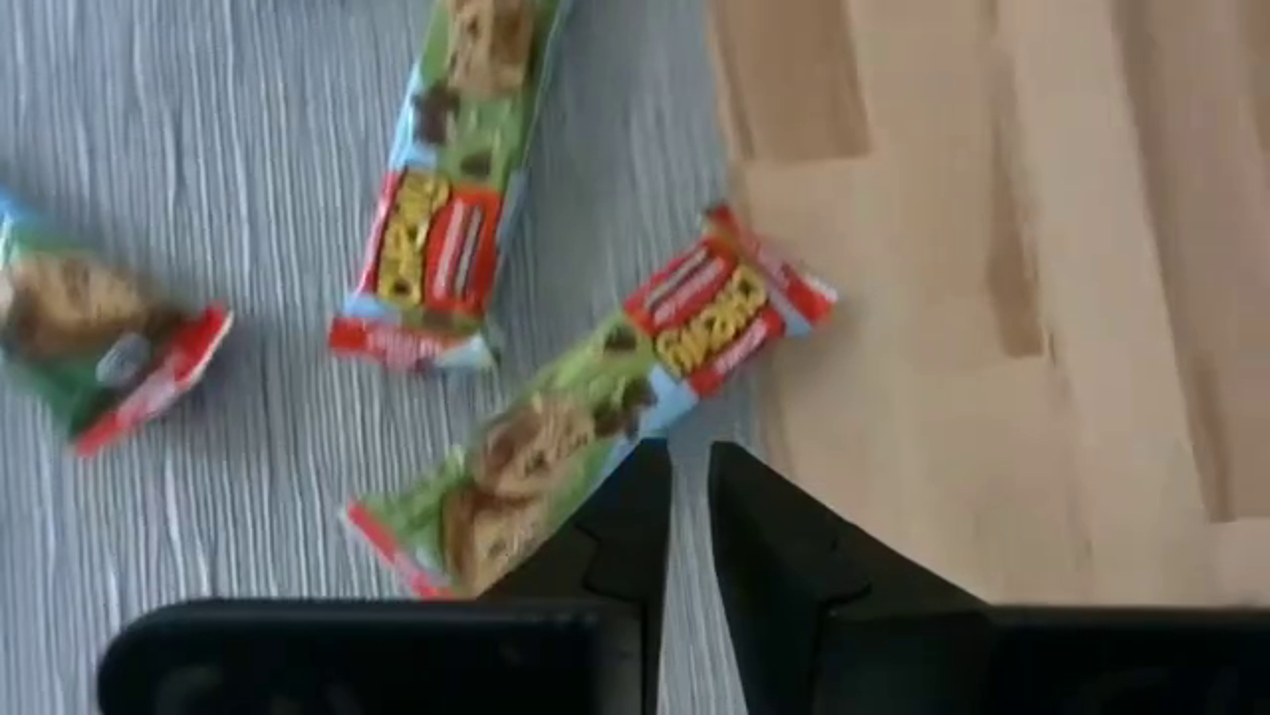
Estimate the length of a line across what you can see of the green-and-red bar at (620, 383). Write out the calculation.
True size ~ 12.3 cm
Edges: (396, 569), (774, 257)
Size in pixels = sqrt((774 - 396)**2 + (569 - 257)**2) = 490 px
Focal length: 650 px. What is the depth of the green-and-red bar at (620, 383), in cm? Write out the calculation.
Depth = focal length * true size / size in pixels = 650 * 12.3 / 490 = 16.3 cm
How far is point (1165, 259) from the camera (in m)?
0.198
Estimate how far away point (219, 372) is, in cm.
15.8
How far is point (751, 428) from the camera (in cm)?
17.5
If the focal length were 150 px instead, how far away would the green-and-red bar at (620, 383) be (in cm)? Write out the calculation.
Depth = focal length * true size / size in pixels = 150 * 12.3 / 490 = 3.8 cm
